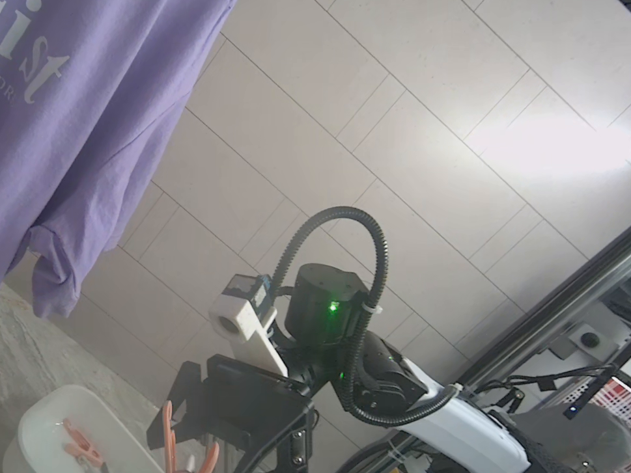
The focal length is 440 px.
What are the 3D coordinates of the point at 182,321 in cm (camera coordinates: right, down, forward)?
(-25.7, 15.7, 81.3)

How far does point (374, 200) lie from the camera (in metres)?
0.843

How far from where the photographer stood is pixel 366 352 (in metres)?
0.477

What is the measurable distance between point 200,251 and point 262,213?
5.17 inches

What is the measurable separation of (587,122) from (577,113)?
0.078ft

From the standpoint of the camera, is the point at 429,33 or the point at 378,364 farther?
the point at 429,33

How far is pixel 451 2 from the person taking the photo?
0.797 meters

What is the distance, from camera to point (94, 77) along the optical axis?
28.7 centimetres

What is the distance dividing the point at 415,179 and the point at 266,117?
0.920ft

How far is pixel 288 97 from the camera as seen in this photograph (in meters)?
0.766

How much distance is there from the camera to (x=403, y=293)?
0.901 meters

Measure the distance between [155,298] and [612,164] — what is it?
0.817m

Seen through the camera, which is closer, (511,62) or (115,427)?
(115,427)

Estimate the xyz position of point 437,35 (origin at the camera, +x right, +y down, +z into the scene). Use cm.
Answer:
(18.1, -30.4, 80.4)

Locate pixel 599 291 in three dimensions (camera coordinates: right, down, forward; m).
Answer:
(0.449, 0.087, 0.914)

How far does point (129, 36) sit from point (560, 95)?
2.550 ft

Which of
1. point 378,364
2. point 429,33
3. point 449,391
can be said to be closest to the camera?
point 378,364

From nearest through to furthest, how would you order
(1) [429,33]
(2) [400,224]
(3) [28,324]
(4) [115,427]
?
(4) [115,427] < (3) [28,324] < (1) [429,33] < (2) [400,224]

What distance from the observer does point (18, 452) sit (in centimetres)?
42.0

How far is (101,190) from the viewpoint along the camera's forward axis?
310mm

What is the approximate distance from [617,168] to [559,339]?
288 mm

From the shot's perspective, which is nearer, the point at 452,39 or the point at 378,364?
the point at 378,364

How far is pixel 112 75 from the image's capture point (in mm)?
292
